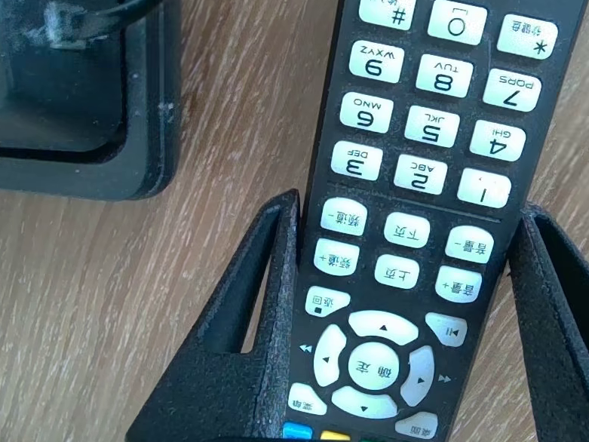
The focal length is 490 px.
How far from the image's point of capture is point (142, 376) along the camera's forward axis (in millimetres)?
188

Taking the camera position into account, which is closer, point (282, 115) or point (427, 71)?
point (427, 71)

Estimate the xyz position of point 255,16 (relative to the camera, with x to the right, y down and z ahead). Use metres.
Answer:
(-0.011, -0.060, 0.146)

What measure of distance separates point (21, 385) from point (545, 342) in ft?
0.657

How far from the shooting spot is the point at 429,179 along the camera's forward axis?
104 millimetres

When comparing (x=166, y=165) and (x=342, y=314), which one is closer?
(x=342, y=314)

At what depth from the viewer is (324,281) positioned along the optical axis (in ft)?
0.376

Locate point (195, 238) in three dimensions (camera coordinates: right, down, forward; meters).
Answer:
(-0.032, 0.006, 0.167)

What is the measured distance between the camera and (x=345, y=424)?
0.122m

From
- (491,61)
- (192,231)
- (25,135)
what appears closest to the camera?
(491,61)

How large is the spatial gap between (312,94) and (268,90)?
14 millimetres

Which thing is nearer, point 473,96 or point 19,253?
point 473,96

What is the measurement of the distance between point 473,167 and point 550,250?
2.5cm

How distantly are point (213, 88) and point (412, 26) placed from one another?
2.93 inches

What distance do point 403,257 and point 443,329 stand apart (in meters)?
0.020

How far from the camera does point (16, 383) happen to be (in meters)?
0.208

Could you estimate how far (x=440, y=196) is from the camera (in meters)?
0.104

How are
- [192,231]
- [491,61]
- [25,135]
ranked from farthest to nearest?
[192,231] → [25,135] → [491,61]

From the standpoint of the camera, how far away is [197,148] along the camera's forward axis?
0.160 m

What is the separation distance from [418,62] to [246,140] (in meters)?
0.068

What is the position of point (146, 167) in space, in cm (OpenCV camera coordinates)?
(-4.0, -1.5, 14.2)

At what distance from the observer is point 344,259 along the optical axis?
11.2cm

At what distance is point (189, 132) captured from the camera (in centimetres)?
16.0
